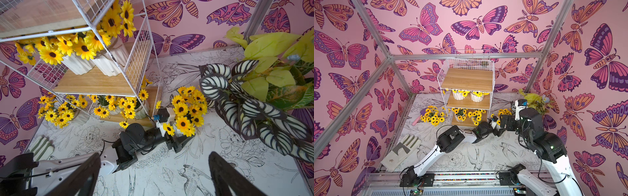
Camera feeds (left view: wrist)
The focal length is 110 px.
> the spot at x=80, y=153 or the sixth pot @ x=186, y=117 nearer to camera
the sixth pot @ x=186, y=117
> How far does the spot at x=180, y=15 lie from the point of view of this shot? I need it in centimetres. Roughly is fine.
51 cm
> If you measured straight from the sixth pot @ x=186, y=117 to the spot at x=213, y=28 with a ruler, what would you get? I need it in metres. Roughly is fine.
0.49 m
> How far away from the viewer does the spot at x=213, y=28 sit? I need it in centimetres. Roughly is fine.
54 cm
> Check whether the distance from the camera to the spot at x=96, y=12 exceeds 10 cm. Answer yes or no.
yes
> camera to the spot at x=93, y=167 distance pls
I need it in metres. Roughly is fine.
0.08 m
